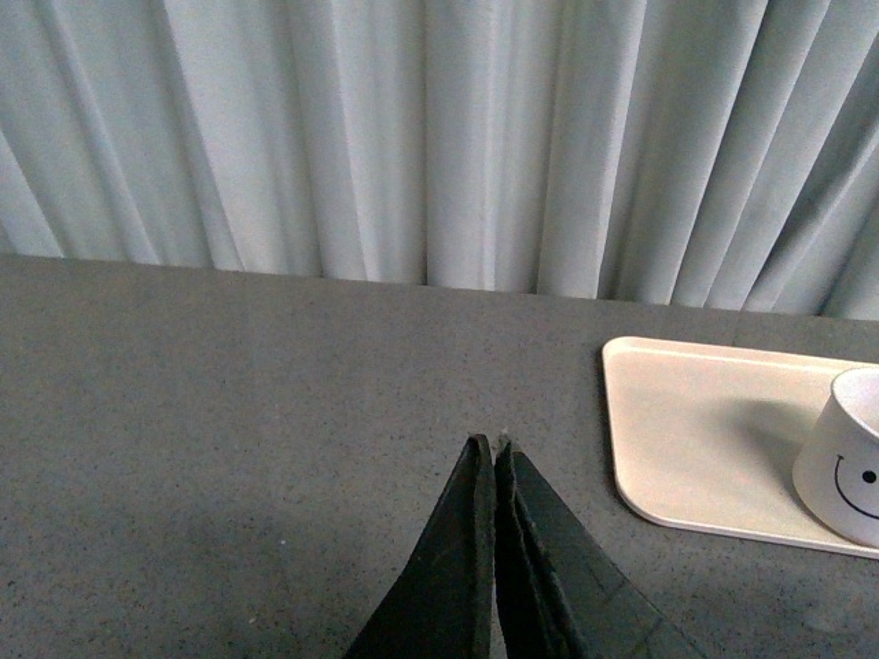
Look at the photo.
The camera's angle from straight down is 60°.
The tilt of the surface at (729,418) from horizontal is 0°.
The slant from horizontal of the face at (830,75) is 79°.
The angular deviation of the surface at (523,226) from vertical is 5°.
